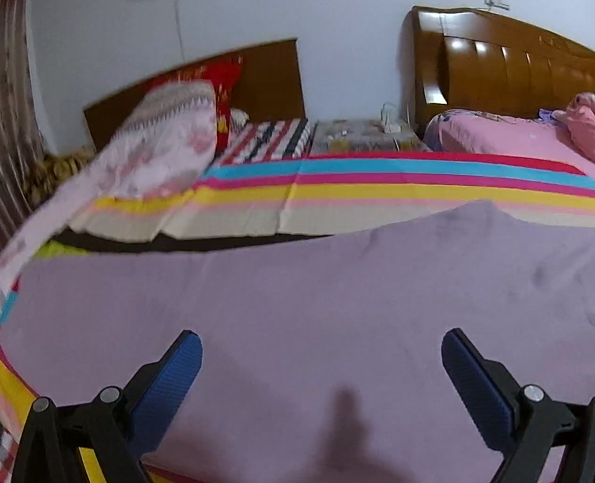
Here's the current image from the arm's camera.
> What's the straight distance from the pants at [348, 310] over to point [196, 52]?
164.8 cm.
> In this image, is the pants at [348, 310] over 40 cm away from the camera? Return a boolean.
False
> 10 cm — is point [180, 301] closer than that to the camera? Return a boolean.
False
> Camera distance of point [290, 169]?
48.4 cm.
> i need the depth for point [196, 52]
129.5 cm.
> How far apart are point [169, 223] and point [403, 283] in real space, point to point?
31.8 cm.
